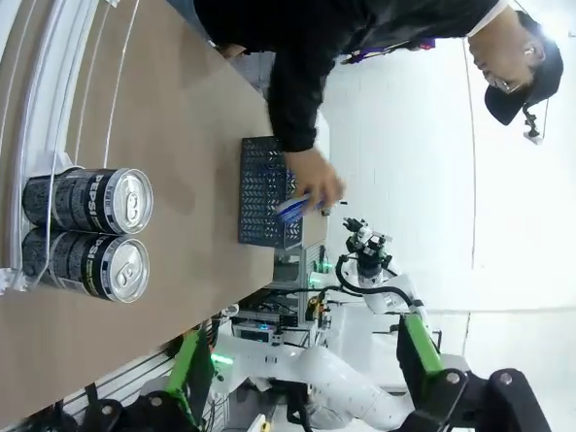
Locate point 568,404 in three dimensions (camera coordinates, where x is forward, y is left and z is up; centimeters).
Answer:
(325.6, -392.6, -261.3)

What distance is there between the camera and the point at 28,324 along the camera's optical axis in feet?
0.984

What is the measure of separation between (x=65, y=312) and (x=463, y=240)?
425.8cm

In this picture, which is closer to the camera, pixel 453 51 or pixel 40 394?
pixel 40 394

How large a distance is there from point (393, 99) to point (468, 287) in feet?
8.182

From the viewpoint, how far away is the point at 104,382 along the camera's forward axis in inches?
22.58

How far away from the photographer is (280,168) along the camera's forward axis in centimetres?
85.9

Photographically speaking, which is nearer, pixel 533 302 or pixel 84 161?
pixel 84 161

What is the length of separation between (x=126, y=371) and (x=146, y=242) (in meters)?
0.338

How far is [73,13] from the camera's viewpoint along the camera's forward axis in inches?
12.21

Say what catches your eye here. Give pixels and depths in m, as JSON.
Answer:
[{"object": "dispenser rails", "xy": [50, 74], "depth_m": 0.301}]

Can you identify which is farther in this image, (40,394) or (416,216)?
(416,216)

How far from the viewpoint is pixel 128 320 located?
0.480m

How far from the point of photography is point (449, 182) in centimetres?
391.6

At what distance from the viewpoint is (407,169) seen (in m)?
4.064

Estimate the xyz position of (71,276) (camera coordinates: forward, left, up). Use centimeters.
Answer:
(25.8, 18.4, -5.0)

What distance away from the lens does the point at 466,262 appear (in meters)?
3.876

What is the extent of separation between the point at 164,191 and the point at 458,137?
409.5cm
